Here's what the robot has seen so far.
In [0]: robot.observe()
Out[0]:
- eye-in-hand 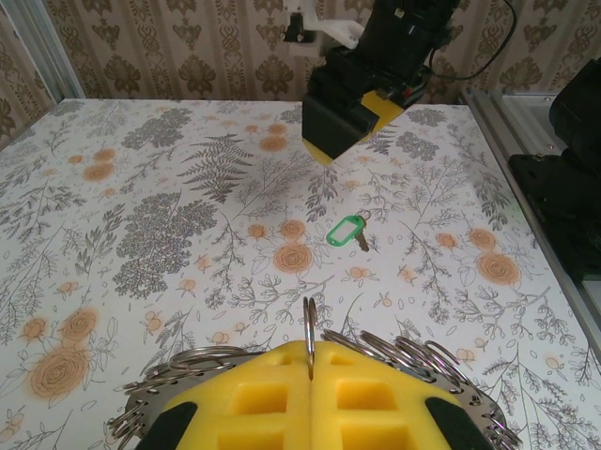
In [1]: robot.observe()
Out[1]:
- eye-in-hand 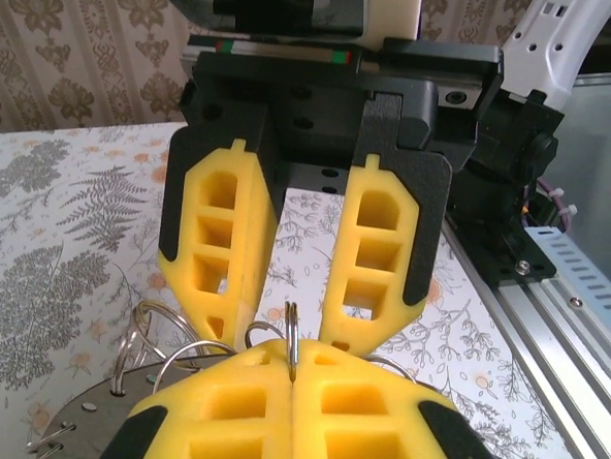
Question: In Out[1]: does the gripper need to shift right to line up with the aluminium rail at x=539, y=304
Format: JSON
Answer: {"estimate": true}

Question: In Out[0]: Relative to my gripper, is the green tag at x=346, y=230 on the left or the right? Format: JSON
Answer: {"estimate": "right"}

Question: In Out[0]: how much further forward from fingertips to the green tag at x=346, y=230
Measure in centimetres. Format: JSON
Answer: {"estimate_cm": 28.8}

